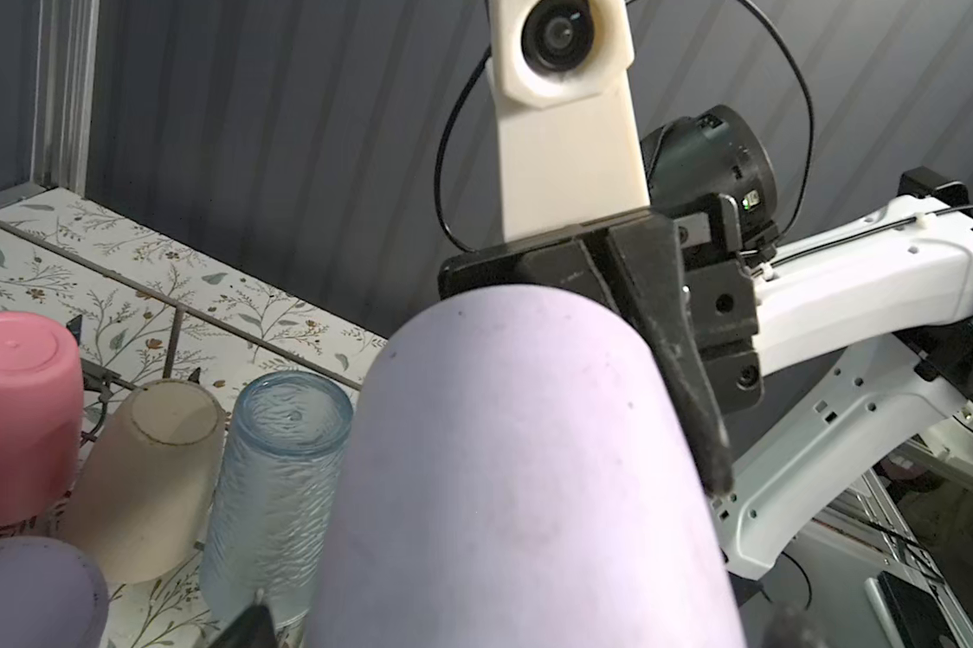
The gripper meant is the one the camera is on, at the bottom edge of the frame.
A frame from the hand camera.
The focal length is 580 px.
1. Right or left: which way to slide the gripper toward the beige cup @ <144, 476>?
left
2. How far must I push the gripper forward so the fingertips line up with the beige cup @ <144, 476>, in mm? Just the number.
190
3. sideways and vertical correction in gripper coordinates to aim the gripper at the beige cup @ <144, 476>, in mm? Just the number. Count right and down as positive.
[-204, 137]
